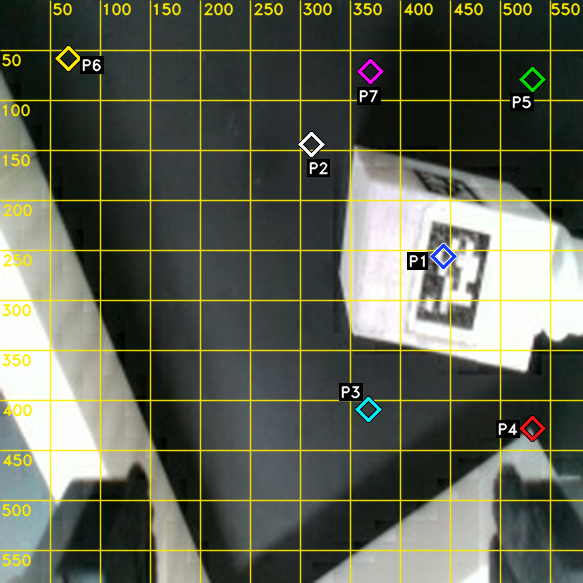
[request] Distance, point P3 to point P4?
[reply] 7.5 centimeters.
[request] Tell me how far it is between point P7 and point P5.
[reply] 6.0 centimeters.
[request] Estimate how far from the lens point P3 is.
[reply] 18.0 centimeters.
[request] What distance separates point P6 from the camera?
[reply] 14.4 centimeters.
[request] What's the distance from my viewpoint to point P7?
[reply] 14.9 centimeters.
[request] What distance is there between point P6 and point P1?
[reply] 13.3 centimeters.
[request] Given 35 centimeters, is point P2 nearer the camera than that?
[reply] Yes.
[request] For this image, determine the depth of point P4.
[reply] 18.6 centimeters.
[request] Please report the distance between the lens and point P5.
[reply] 15.3 centimeters.
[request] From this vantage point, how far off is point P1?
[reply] 13.5 centimeters.
